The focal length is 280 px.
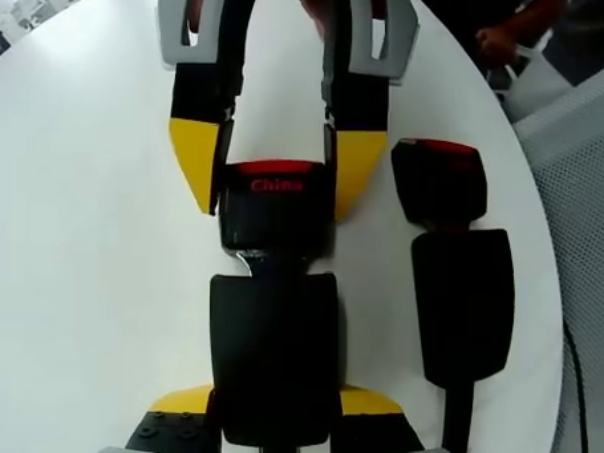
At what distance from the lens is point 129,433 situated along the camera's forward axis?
99 mm

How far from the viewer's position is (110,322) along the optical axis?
0.393ft

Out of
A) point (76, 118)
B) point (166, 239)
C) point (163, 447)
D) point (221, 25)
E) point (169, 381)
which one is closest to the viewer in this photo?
point (163, 447)

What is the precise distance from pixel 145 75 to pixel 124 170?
97 mm

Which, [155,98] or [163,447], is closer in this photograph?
[163,447]

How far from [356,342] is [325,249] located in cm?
4.8

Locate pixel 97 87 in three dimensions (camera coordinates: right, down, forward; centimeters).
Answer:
(-17.6, -13.1, 17.9)

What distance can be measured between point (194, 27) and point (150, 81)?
0.413 ft

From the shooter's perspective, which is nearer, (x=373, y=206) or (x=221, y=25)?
(x=221, y=25)

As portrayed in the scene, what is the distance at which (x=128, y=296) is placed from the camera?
125 mm

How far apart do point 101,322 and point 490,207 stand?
247 millimetres

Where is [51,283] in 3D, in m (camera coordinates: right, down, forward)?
(-0.158, 0.033, 0.122)

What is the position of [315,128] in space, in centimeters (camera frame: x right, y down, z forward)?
(0.9, -6.0, 16.5)

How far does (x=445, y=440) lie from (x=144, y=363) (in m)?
0.167

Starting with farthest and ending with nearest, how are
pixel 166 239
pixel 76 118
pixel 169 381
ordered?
pixel 76 118 > pixel 166 239 > pixel 169 381

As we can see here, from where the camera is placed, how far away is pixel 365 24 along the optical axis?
3.22 inches

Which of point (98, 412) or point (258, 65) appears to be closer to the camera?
point (98, 412)

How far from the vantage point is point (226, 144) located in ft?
0.377

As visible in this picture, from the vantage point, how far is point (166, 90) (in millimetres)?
174

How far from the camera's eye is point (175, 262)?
0.133 m

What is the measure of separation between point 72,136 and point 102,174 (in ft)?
0.215

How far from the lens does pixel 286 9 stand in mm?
219

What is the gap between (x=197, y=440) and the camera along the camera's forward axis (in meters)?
0.057
